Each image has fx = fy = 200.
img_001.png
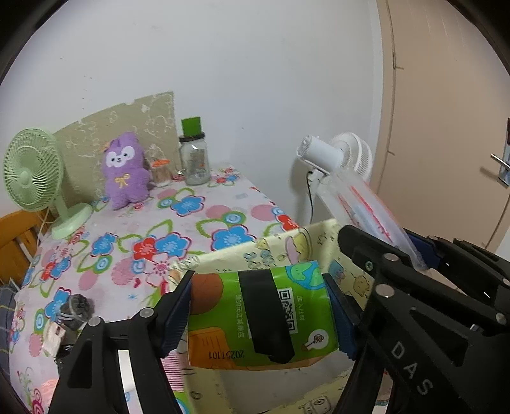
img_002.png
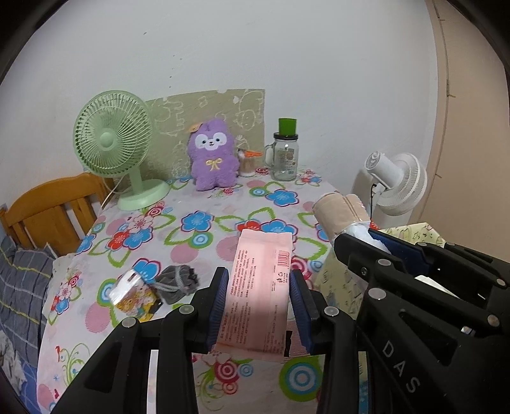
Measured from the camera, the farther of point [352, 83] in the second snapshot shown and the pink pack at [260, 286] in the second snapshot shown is point [352, 83] in the second snapshot shown.
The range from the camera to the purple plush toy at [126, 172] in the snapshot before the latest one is 42 cm.
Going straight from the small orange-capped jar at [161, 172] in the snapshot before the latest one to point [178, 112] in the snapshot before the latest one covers 20 cm.
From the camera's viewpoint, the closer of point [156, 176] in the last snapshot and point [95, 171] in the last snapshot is point [95, 171] in the last snapshot.
